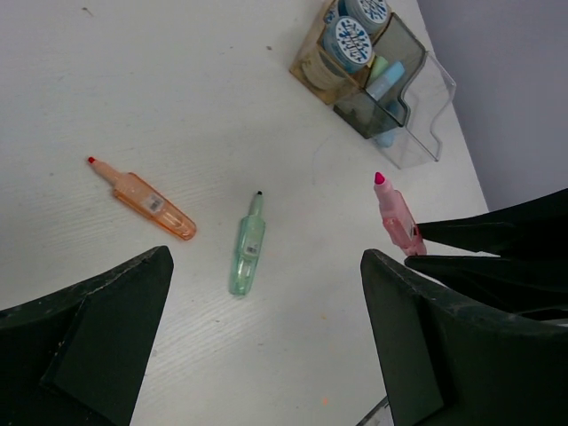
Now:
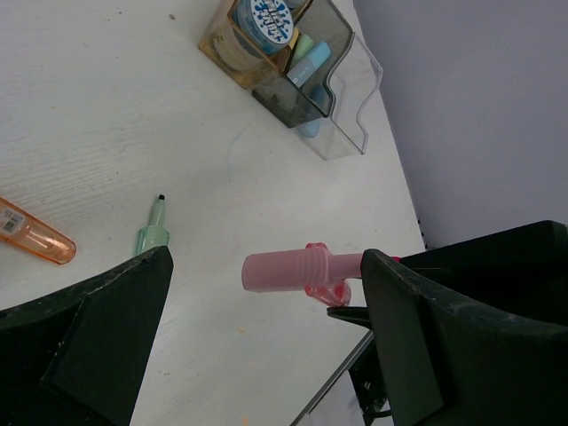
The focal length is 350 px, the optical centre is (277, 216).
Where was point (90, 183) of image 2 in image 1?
[207, 178]
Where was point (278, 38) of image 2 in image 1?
[358, 59]
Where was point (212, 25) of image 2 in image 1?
[301, 52]
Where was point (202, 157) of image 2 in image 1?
[292, 162]
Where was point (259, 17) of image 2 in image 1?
[343, 42]
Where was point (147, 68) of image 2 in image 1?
[250, 89]
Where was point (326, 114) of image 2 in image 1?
[401, 124]
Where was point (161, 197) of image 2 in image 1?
[260, 193]
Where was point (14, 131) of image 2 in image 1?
[158, 138]
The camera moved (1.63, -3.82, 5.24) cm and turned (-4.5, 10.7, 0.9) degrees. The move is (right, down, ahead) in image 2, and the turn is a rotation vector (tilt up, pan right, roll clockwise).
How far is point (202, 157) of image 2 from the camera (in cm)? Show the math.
Match in image 1: (292, 162)
Lens distortion: small
With the camera's turn undone = (292, 162) rotated by (4.5, -10.7, -0.9) degrees = (225, 133)
Disparity in y = 133 - 157 = -24 px
Pixels from centre = 133 - 216 = -83 px
Depth = (focal length × move down - pixels from centre × move ahead) / disparity = (350 × (-3.82) - (-83) × 5.24) / (-24) = (-1337 - (-434.92)) / (-24) = -902.08 / (-24) = 37.6 cm
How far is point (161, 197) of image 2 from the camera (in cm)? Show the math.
Match in image 1: (260, 193)
Lens distortion: small
With the camera's turn undone = (260, 193) rotated by (4.5, -10.7, -0.9) degrees = (192, 165)
Disparity in y = 165 - 197 = -32 px
Pixels from centre = 165 - 216 = -51 px
Depth = (focal length × move down - pixels from centre × move ahead) / disparity = (350 × (-3.82) - (-51) × 5.24) / (-32) = (-1337 - (-267.24)) / (-32) = -1069.76 / (-32) = 33.4 cm
